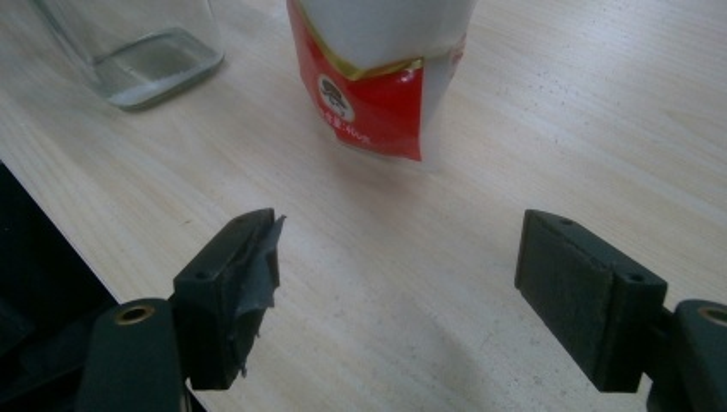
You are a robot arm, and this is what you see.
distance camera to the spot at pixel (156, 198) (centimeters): 17.3
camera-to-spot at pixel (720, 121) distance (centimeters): 20.8
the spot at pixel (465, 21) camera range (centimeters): 12.1
